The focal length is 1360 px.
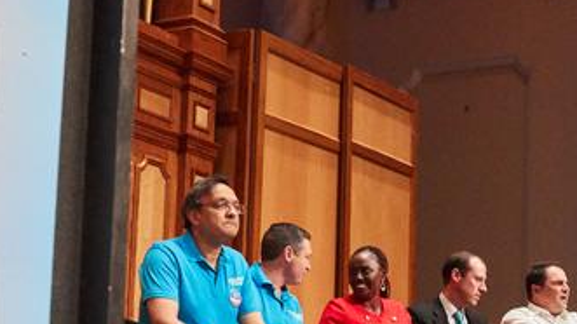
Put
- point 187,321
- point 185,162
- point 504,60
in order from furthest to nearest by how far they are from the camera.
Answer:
1. point 504,60
2. point 185,162
3. point 187,321

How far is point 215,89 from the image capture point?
6879 millimetres

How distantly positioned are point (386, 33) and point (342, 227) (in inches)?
109

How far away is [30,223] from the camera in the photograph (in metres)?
1.41

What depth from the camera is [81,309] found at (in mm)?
1477

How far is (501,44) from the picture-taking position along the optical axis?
31.1 ft

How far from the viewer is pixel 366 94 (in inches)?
309

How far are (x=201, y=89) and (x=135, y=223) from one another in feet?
2.85

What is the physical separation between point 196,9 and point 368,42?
10.9 feet

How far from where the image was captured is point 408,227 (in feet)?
26.8

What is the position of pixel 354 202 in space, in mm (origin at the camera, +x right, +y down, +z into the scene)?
(370, 229, 7606)

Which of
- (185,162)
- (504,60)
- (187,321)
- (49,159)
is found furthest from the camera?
(504,60)

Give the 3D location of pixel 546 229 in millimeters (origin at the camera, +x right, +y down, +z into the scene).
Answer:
(1736, 451, 9139)

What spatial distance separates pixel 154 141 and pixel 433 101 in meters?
3.61

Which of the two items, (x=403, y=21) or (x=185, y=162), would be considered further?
(x=403, y=21)

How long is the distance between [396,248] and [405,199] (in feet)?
1.10

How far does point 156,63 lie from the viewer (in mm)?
6531

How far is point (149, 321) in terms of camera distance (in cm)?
401

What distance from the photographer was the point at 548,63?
9297mm

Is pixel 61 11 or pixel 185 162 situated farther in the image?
pixel 185 162

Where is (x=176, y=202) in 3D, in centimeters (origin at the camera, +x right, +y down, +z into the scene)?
(-54, 20, 657)

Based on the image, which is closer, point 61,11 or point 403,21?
point 61,11

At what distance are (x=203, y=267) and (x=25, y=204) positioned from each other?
2.68 metres
